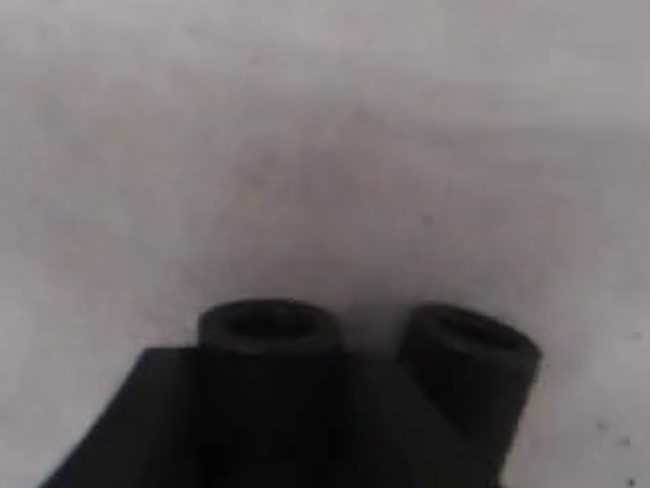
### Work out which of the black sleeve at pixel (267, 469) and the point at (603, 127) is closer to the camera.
black sleeve at pixel (267, 469)

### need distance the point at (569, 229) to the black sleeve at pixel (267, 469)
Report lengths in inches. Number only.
2.7

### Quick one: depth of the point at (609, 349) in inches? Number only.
6.3

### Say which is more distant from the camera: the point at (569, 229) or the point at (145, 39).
point at (569, 229)

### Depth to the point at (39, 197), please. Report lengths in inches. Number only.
5.1

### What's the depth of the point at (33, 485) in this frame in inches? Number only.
5.5

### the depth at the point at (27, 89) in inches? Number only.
4.9

